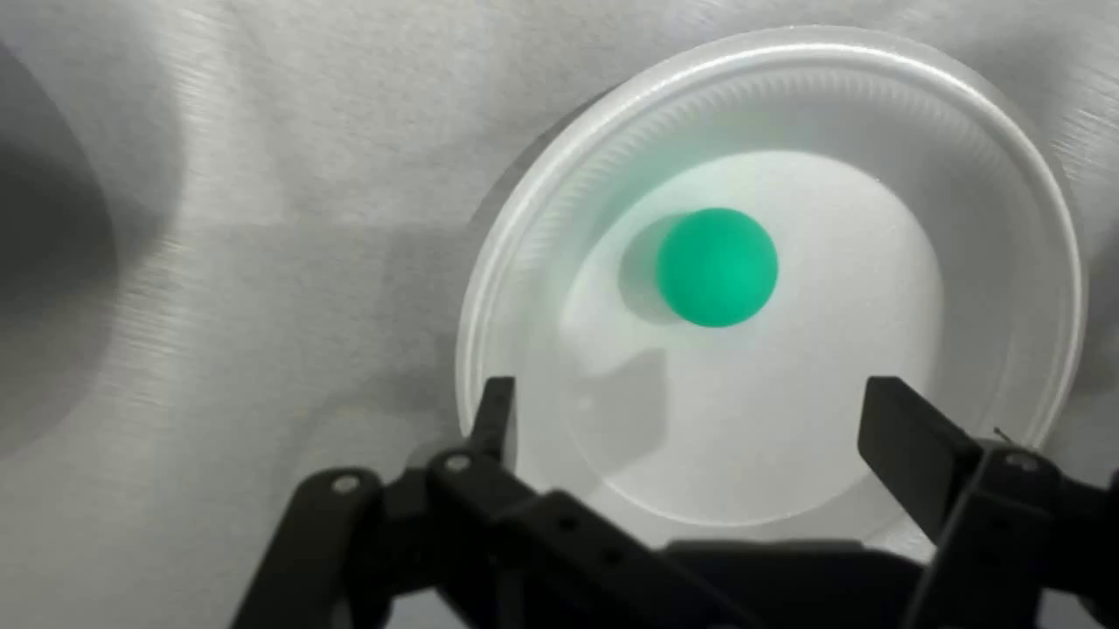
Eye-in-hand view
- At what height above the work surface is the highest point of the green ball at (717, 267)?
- 4.2 cm
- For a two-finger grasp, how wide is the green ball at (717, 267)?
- 3.8 cm
